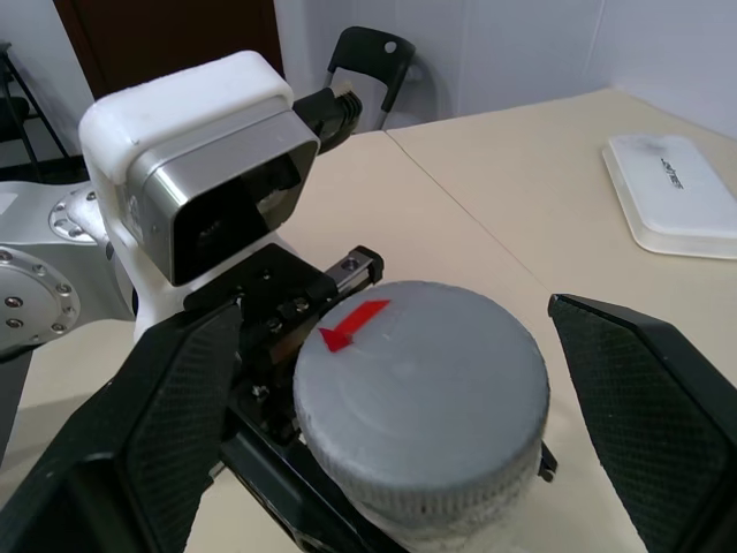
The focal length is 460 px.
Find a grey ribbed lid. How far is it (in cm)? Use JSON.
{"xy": [423, 415], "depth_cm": 7.6}
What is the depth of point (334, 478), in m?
0.074
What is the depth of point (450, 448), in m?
0.073
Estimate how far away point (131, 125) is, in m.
0.091
